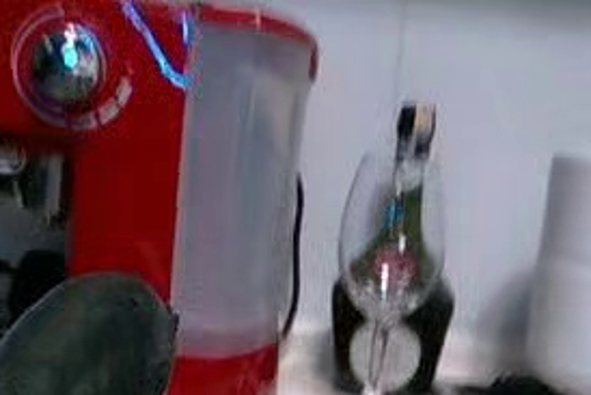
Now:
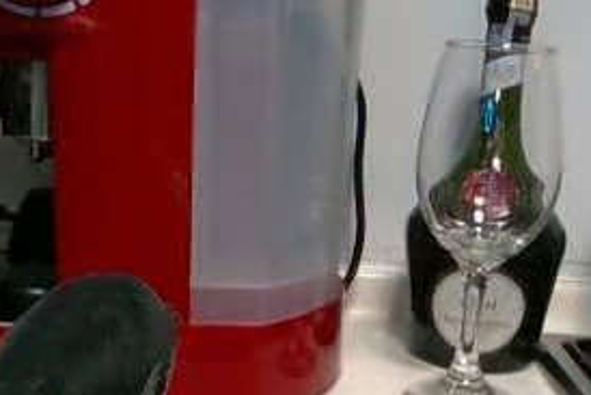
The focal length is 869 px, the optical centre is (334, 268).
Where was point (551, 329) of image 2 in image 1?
[441, 372]
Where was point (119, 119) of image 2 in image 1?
[123, 202]
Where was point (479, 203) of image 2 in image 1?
[385, 275]
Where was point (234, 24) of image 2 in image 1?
[210, 139]
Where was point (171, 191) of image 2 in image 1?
[158, 256]
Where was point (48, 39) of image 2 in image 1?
[75, 144]
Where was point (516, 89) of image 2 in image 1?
[417, 188]
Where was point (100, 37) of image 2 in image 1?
[113, 143]
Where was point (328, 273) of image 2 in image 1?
[269, 322]
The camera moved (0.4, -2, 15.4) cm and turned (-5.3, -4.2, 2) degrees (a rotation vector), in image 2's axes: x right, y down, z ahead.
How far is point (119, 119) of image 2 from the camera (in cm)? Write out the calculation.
Match in image 1: (123, 202)
Lens distortion: small
Corrected for the turn = (123, 202) rotated by (5.3, 4.2, -2) degrees = (184, 128)
Disparity in x = 184 - 119 = 65 px
Pixels from centre = 184 - 334 = -150 px
Depth = (focal length · move right - pixels from centre · move ahead) / disparity = (869 · 0.4 - (-150) · 15.4) / 65 = (347.6 - (-2310)) / 65 = 2657.6 / 65 = 40.9 cm
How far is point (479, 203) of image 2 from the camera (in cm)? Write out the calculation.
Match in image 1: (385, 275)
Lens distortion: small
Corrected for the turn = (385, 275) rotated by (5.3, 4.2, -2) degrees = (448, 191)
Disparity in x = 448 - 479 = -31 px
Pixels from centre = 448 - 334 = 114 px
Depth = (focal length · move right - pixels from centre · move ahead) / disparity = (869 · 0.4 - 114 · 15.4) / (-31) = (347.6 - 1755.6) / (-31) = -1408 / (-31) = 45.4 cm
